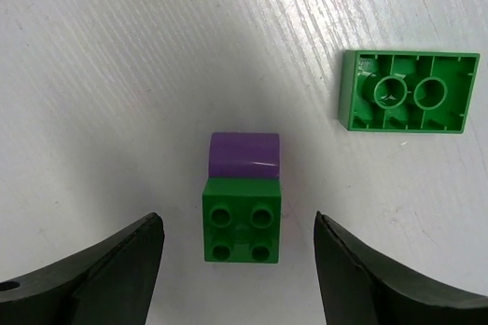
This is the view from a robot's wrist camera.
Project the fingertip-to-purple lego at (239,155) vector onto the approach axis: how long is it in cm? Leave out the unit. 3.1
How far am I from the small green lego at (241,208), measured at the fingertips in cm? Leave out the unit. 0.7
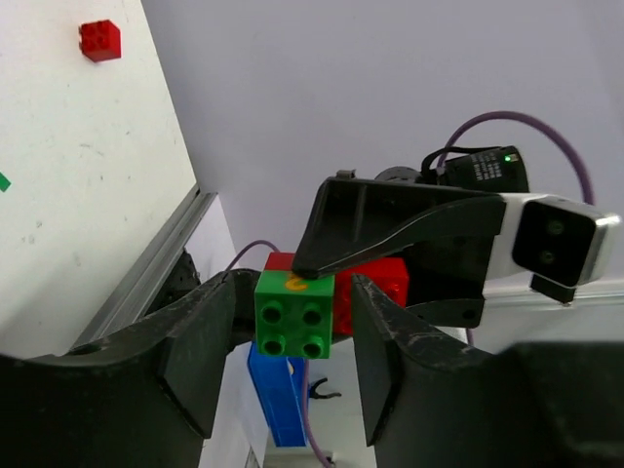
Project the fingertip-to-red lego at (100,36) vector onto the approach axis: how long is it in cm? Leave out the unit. 31.5
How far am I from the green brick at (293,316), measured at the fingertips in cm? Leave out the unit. 1.7
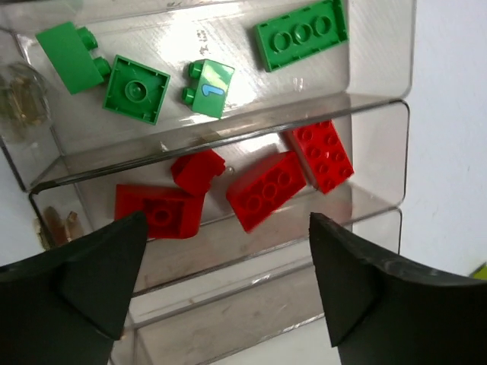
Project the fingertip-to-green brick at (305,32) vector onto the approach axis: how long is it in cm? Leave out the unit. 13.2
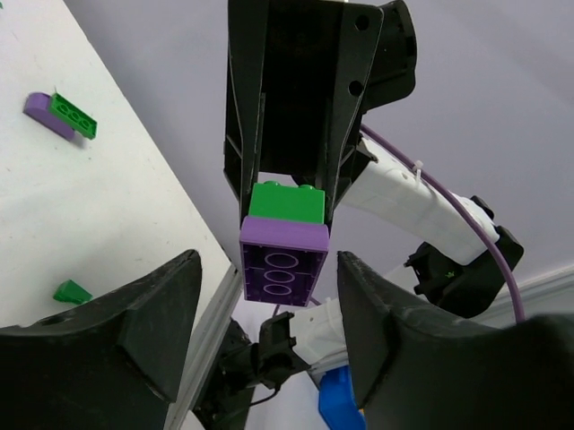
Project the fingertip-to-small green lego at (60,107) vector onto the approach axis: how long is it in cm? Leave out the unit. 31.0
